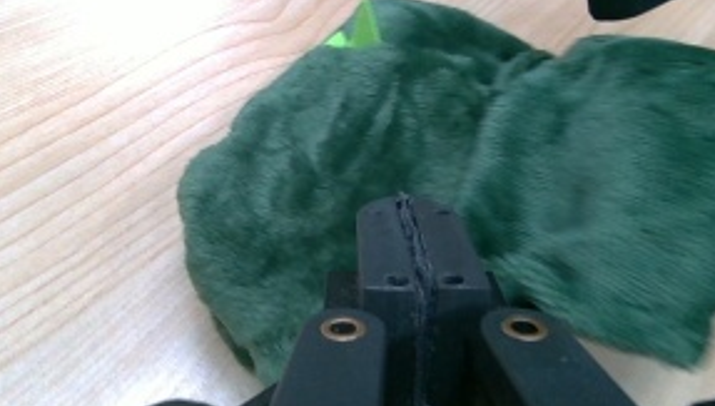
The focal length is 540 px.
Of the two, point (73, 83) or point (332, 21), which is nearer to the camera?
point (73, 83)

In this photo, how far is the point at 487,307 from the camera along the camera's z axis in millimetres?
78

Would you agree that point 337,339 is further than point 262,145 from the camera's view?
No

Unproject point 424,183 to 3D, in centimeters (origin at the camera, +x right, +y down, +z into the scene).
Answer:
(2.0, -0.6, 16.3)

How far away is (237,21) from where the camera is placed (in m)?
0.262

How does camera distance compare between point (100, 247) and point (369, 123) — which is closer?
point (369, 123)

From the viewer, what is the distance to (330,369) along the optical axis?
2.52 inches

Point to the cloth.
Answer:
(514, 163)

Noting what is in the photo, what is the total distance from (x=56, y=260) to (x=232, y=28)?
0.445 ft

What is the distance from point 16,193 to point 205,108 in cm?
7.9

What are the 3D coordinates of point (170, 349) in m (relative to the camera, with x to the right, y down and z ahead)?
(-0.061, 0.048, 0.174)

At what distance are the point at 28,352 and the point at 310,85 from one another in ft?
0.398

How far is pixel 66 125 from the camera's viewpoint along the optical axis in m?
0.211

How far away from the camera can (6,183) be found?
19.3cm

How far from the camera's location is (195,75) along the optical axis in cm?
23.8

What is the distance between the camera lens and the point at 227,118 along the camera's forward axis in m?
0.229

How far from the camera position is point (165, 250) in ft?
0.629

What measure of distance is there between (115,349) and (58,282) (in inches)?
1.24
